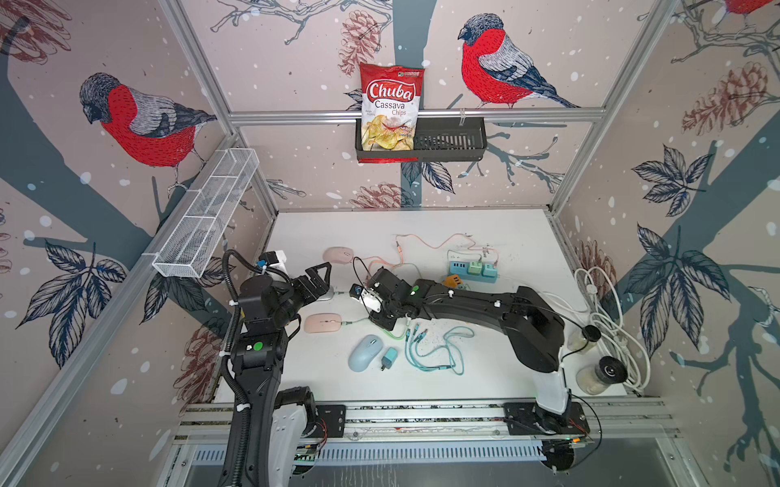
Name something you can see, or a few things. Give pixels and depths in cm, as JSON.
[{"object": "teal charging cable", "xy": [440, 358], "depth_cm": 85.1}, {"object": "right rear frame post", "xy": [568, 179], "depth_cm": 114.3}]
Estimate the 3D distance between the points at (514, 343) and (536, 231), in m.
0.784
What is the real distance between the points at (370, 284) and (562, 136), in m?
0.849
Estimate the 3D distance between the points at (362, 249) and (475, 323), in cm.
62.1
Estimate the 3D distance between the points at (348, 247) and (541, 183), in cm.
81.1
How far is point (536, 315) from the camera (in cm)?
54.3
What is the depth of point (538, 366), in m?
0.504
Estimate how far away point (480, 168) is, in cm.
114.6
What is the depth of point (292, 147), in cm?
105.8
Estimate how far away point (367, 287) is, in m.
0.697
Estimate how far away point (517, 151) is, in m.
1.088
